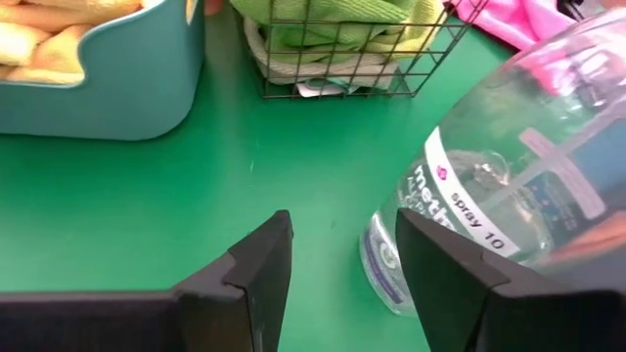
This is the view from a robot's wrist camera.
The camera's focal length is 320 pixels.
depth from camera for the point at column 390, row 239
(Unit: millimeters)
181 millimeters.

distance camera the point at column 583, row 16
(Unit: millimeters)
474 millimeters.

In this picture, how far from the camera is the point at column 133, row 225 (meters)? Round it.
0.23 meters.

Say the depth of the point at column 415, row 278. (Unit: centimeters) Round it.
9 centimeters.

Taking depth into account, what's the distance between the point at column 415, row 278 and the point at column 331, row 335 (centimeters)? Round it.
14 centimeters.

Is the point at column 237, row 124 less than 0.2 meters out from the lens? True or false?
False.

